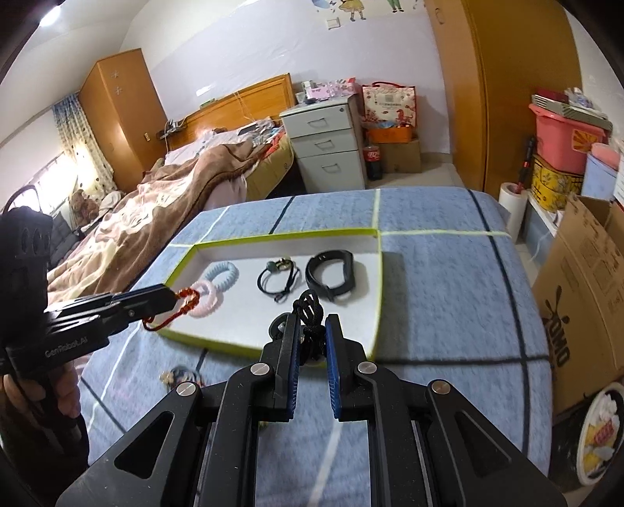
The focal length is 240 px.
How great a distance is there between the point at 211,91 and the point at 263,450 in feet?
7.609

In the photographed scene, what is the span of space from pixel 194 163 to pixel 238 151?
11.34 inches

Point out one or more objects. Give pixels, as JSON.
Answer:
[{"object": "braided black cord bracelet", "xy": [310, 312]}]

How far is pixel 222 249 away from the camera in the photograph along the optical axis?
0.337 meters

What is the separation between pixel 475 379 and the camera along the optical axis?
5.46 inches

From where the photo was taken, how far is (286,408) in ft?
0.211

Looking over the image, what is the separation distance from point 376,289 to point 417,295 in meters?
0.042

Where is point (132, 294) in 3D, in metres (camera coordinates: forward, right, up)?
(0.147, -0.136, -0.025)

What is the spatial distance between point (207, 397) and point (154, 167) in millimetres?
2480

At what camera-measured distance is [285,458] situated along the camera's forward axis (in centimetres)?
13.8

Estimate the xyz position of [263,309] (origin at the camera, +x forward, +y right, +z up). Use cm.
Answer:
(25.5, -5.1, -5.2)

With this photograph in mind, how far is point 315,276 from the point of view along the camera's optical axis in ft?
0.892

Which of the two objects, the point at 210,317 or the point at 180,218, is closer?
the point at 210,317

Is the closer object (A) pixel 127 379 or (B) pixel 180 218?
(A) pixel 127 379

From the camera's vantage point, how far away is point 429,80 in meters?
1.096

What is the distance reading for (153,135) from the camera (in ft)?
5.779

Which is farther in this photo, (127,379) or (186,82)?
(186,82)

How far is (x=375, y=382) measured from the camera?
0.071 metres
